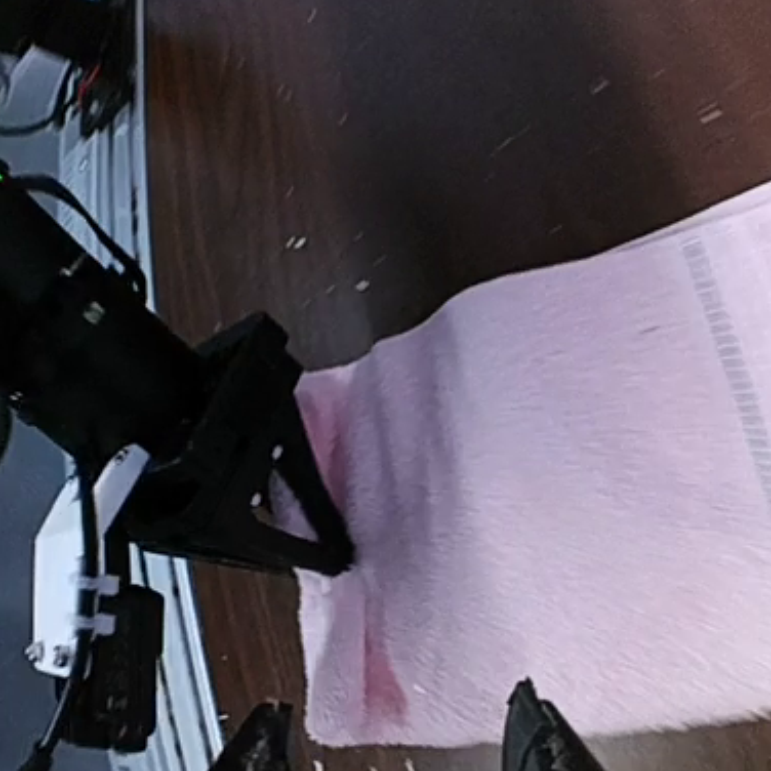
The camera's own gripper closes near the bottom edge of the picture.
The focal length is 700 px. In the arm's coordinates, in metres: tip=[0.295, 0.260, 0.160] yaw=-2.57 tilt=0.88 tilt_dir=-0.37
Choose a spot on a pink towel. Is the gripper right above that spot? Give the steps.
Pink towel: pixel (698, 474)
Going straight down, the gripper lands at: (664, 616)
Offset right in the image ≈ 0.014 m
Offset up in the image ≈ 0.047 m
Image right, in the arm's axes = (cos(yaw), sin(yaw)) = (cos(-2.57), sin(-2.57)) = (-0.841, -0.541)
Image up, in the arm's axes = (-sin(yaw), cos(yaw)) = (0.541, -0.841)
Move = offset right * image right + offset up * image up = 0.014 * (-0.841, -0.541) + 0.047 * (0.541, -0.841) = (0.014, -0.047) m
New position = tip + move = (0.295, 0.260) + (0.014, -0.047) = (0.309, 0.213) m
Distance to move = sqrt(0.014^2 + (-0.047)^2) = 0.049 m
Lined up (within 0.02 m)? 0.049 >= 0.02, so no
